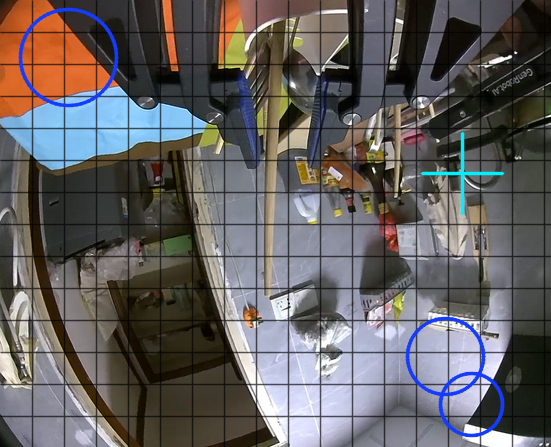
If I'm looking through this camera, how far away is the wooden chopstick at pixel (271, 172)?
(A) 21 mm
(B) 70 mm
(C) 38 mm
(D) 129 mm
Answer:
(D)
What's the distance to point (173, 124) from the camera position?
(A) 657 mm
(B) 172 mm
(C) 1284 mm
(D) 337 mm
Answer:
(D)
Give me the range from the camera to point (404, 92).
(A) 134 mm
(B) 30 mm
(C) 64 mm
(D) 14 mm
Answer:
(C)
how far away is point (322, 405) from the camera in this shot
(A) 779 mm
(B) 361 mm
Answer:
(A)
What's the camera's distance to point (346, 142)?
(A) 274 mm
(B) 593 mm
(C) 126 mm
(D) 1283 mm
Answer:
(B)
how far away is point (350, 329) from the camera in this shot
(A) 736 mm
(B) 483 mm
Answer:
(A)
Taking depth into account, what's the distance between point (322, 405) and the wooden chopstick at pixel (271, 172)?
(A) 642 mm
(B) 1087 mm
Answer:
(B)
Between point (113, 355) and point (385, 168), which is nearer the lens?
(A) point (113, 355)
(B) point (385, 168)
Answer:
(B)
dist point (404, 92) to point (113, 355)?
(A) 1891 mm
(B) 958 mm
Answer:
(A)
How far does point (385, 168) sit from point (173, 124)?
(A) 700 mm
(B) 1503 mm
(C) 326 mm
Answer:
(A)
